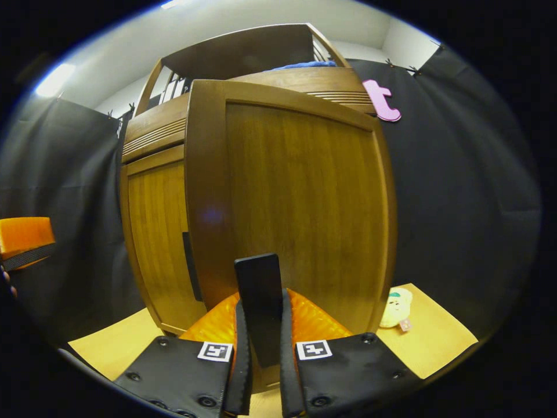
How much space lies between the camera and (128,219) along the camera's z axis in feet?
1.029

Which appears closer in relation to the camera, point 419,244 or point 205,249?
point 205,249

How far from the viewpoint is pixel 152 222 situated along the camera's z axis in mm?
311

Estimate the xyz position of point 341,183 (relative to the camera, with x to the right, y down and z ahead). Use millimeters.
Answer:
(73, -34, 205)

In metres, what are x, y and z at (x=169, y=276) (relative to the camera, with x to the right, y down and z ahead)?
(-0.226, 0.161, 0.315)

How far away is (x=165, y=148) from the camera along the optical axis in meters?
0.302

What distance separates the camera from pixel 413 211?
66.1 cm

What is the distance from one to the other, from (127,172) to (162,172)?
0.392ft

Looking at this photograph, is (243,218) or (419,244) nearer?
(243,218)

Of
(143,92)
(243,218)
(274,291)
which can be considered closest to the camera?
(274,291)

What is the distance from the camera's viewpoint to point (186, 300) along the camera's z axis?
31.4cm

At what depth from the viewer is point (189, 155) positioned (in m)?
0.127

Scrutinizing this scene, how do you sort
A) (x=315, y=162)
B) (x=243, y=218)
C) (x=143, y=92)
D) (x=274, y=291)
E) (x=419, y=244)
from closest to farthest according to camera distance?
(x=274, y=291) < (x=243, y=218) < (x=315, y=162) < (x=143, y=92) < (x=419, y=244)

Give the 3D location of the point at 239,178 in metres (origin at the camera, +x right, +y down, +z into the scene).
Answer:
(-0.033, -0.030, 0.154)

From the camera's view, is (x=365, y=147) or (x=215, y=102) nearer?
(x=215, y=102)

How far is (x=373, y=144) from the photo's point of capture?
0.769 ft

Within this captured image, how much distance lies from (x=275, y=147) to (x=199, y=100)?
0.090 metres

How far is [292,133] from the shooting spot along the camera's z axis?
0.585 feet

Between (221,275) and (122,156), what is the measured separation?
1.413 ft

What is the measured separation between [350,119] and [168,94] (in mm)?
529

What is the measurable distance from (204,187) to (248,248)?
6.8 cm

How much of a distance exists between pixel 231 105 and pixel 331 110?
12.5 cm

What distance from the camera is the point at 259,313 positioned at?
107mm
